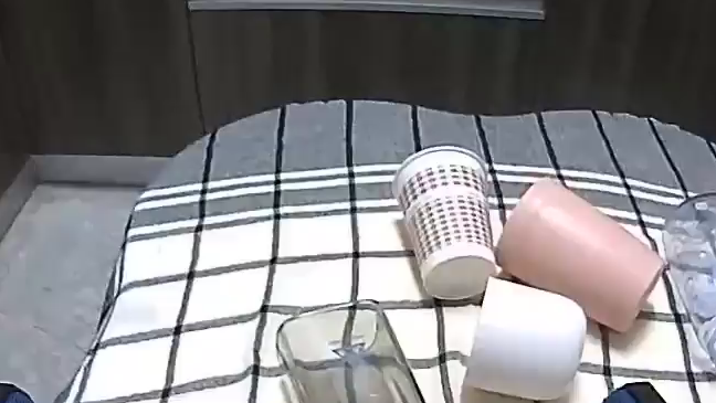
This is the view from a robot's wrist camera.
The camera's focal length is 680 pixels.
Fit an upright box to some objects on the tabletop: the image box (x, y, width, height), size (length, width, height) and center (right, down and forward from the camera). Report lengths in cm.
- white cup: [465, 279, 122, 122], [6.4, 4.8, 6.4], [10.0, 9.2, 38.9] cm

